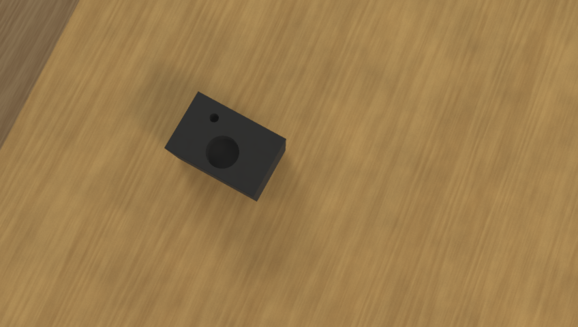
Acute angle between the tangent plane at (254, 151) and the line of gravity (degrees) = 90
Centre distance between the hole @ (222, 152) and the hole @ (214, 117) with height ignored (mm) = 28
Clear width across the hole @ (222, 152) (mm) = 26
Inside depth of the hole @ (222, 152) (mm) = 13
